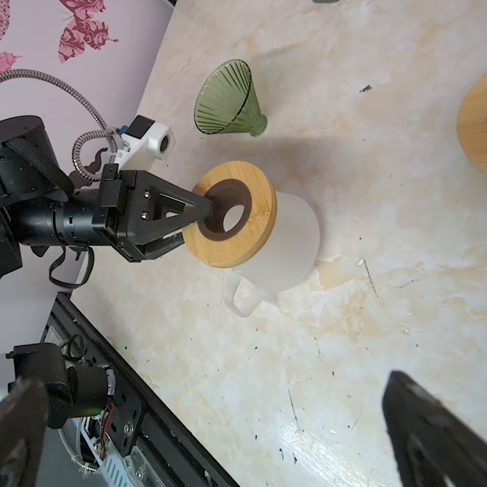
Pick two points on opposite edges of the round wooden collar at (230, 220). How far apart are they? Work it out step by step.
Physical size ≈ 9.8 cm
Opposite edges: (219, 267), (245, 161)
Apparent size = √((245 − 219)² + (267 − 161)²) = 109 px
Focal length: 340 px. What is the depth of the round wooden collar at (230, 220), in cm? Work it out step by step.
Distance from the camera = focal length × physical size / apparent size = 340 × 9.8 / 109 = 30.6 cm
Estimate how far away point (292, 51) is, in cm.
48.3
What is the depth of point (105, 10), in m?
0.775
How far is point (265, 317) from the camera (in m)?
0.381
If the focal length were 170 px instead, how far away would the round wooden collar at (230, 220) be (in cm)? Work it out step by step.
Distance from the camera = focal length × physical size / apparent size = 170 × 9.8 / 109 = 15.3 cm
